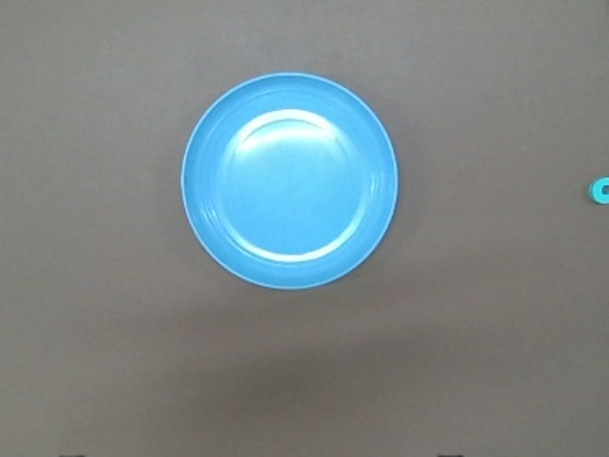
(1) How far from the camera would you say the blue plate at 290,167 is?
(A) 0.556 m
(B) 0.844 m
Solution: (A) 0.556 m
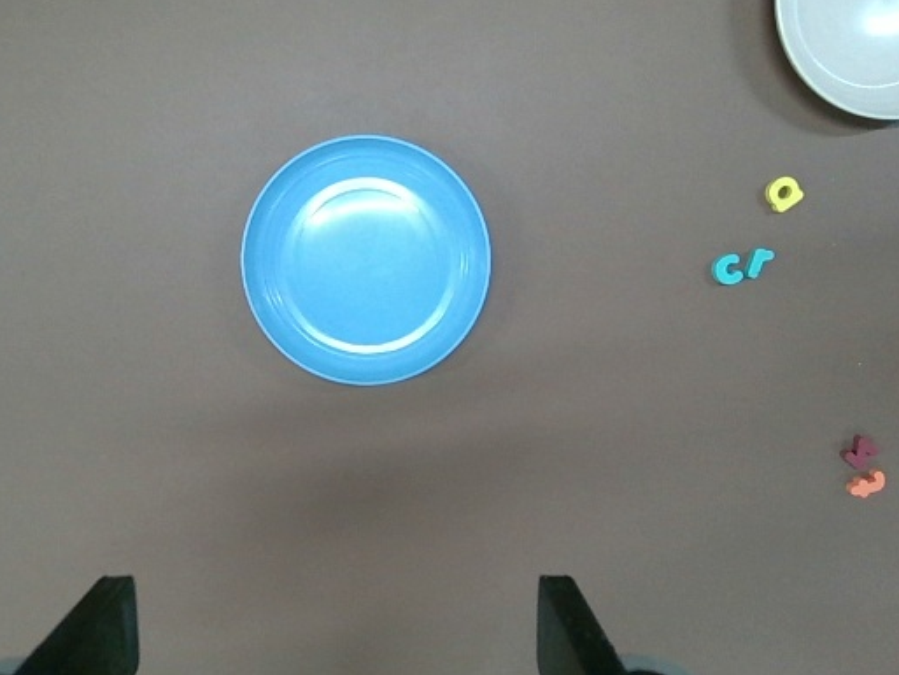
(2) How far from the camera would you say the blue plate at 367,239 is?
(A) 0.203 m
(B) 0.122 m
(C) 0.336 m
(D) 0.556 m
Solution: (D) 0.556 m
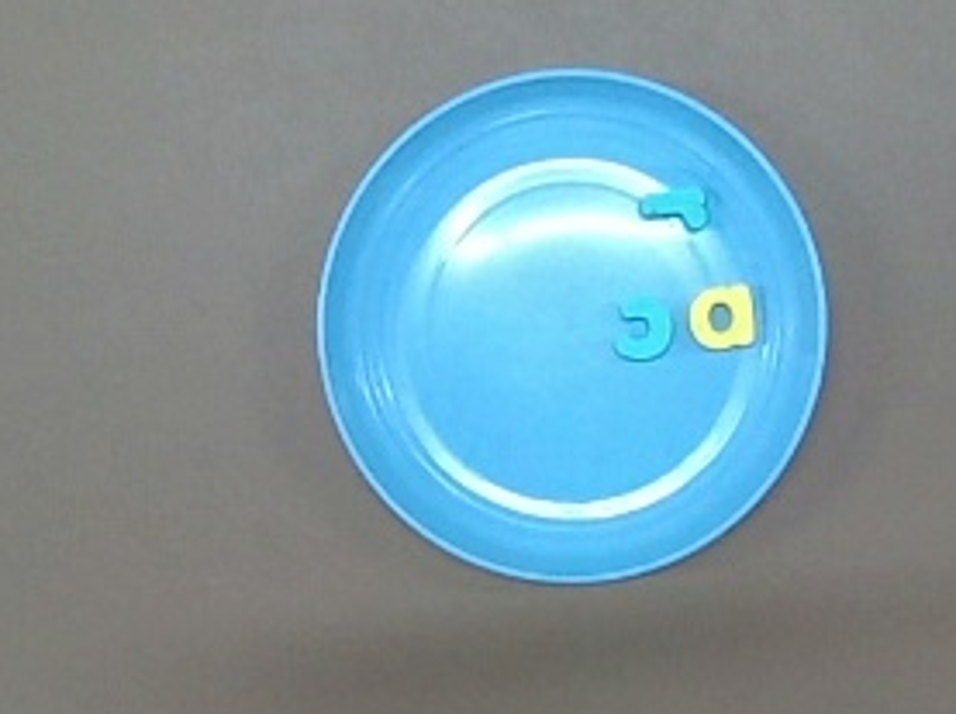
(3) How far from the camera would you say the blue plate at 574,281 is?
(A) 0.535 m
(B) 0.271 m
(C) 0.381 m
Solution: (A) 0.535 m
